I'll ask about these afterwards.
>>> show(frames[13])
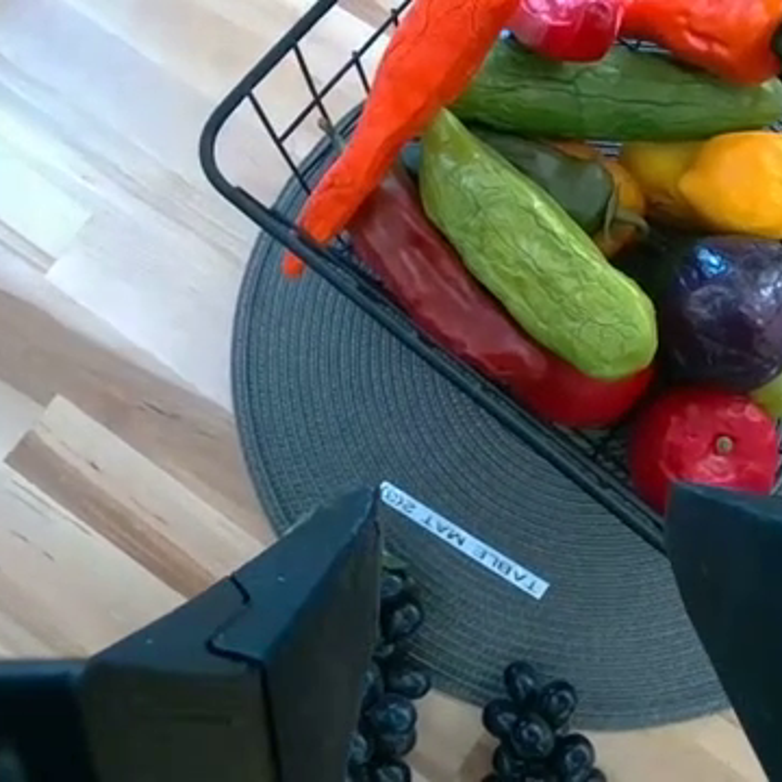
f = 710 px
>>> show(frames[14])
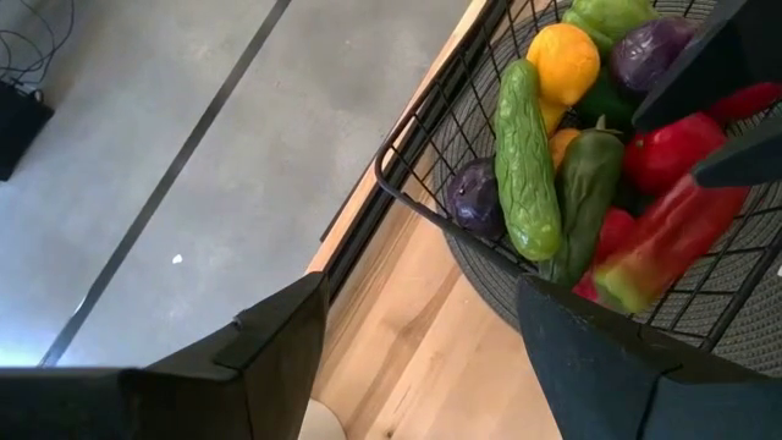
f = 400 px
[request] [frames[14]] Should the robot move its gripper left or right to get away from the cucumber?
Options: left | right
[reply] left
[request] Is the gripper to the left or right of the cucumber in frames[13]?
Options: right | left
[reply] left
